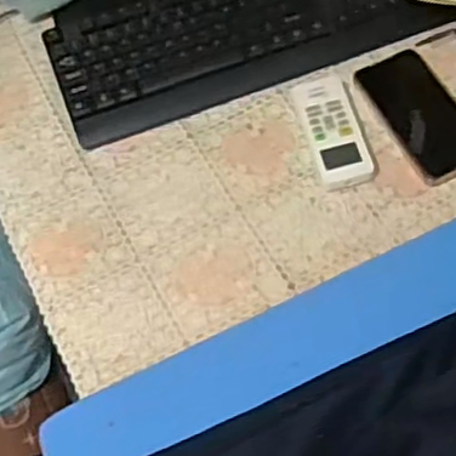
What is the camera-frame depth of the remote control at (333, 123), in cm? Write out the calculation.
Edges: (314, 78), (354, 184)
Physical size across the view: about 11.5 cm
Size in pixels = sqrt((354 - 314)^2 + (184 - 78)^2) = 113 px
Focal length: about 780 px
Depth = focal length * physical size / size in pixels = 780 * 11.5 / 113 = 79.4 cm
